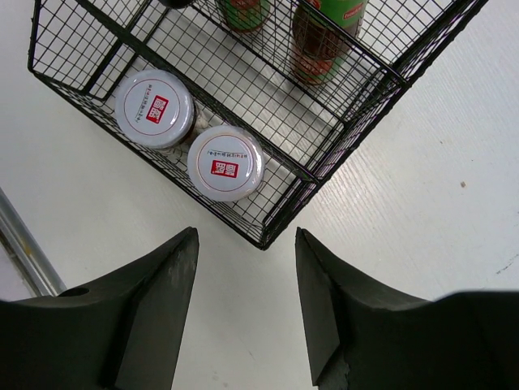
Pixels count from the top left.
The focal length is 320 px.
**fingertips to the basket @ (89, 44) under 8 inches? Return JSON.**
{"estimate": false}

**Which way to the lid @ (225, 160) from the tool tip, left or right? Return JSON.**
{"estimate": "left"}

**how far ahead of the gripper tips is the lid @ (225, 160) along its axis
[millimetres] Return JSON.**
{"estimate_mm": 99}

